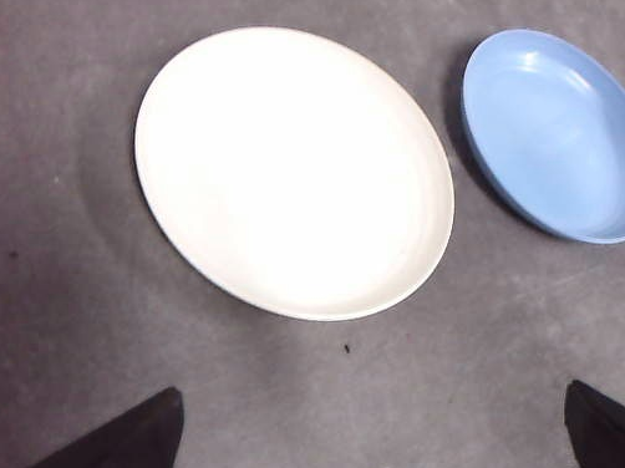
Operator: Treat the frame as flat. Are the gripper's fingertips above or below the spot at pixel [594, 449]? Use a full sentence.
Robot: The gripper's fingertips appear above the spot at pixel [594, 449] in the frame.
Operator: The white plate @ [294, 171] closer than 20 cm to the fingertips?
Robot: no
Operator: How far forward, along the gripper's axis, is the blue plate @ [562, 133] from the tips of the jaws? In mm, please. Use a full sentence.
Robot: The remaining forward travel before the fingers are even with the blue plate @ [562, 133] is 400 mm.
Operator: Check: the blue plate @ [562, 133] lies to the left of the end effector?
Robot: no
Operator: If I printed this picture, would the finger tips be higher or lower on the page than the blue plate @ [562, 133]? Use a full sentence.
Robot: The finger tips are lower in the picture.
